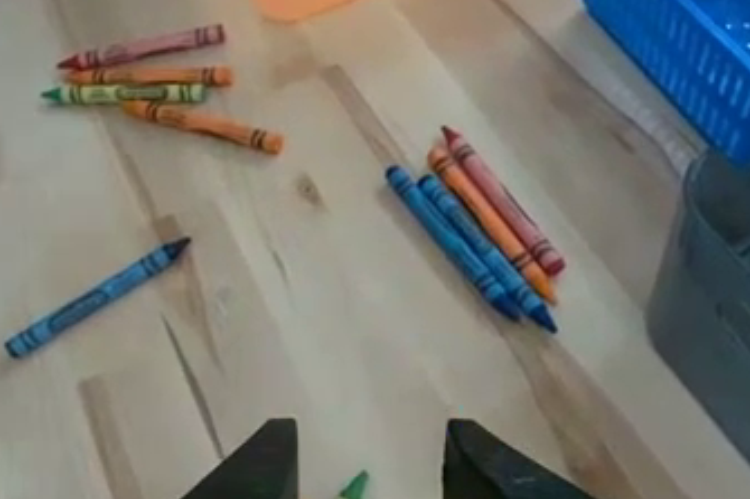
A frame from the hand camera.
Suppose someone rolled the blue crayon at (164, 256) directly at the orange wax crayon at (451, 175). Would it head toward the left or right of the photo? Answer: Right
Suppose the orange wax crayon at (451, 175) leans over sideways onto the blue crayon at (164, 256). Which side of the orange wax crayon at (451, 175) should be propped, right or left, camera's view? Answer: Left
